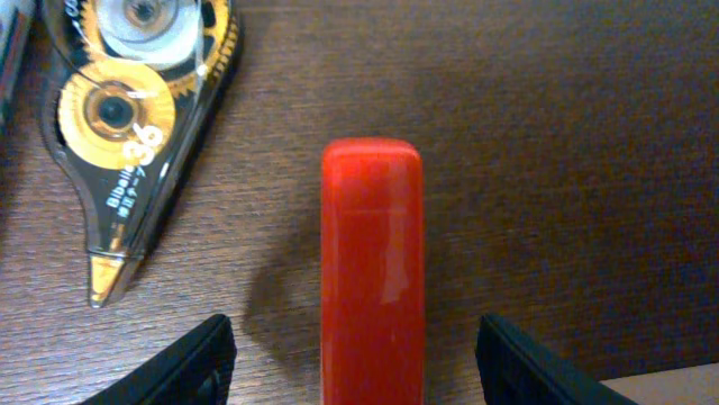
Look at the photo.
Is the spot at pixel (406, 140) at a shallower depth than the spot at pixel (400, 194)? no
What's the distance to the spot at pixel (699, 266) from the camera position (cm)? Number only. 11.9
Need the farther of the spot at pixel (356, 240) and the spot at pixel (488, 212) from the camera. spot at pixel (488, 212)
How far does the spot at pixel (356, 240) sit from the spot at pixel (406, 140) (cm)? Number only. 5.0
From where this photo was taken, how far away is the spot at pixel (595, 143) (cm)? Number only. 11.9
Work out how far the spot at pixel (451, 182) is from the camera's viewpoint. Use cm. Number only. 11.5
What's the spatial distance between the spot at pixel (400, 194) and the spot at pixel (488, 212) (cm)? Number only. 5.2
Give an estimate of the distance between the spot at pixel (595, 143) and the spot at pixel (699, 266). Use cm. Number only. 5.3
